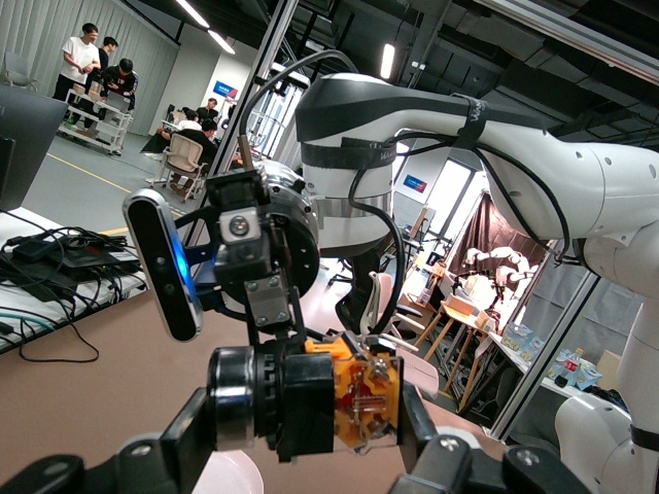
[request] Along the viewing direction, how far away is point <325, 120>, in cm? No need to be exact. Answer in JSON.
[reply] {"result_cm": 35}
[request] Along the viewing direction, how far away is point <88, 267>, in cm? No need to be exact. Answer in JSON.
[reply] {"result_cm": 105}
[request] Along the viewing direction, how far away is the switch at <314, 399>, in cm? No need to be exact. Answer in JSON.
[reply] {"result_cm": 14}
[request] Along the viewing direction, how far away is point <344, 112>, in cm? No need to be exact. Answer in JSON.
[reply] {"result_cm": 34}
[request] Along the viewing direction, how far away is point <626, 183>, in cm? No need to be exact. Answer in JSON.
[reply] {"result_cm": 40}
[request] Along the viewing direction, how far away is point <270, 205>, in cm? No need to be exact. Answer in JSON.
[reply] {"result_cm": 23}
